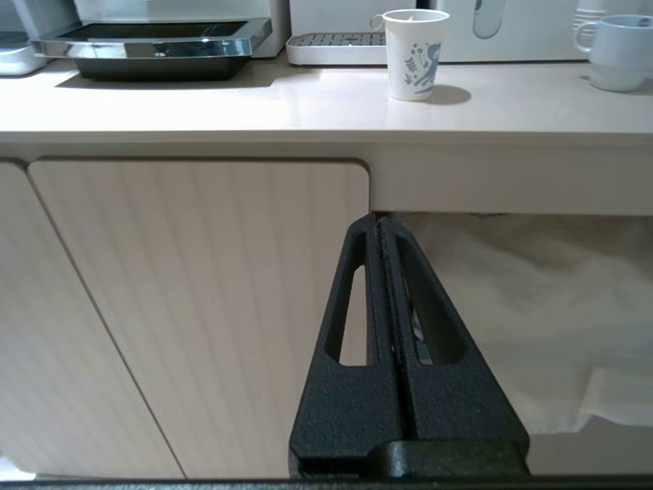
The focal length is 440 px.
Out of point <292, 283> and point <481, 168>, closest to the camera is point <481, 168>.
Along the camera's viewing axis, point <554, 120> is forty-eight centimetres out.
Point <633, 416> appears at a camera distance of seventy-three centimetres.
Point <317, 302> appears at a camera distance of sixty-two centimetres.
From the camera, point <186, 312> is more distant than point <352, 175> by sixteen centimetres.
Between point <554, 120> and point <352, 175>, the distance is twenty-three centimetres.
